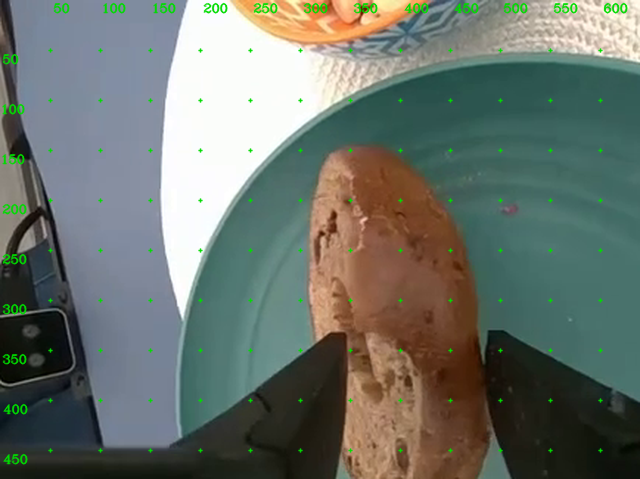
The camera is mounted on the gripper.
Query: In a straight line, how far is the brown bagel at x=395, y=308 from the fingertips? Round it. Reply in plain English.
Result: My estimate: 2 cm.
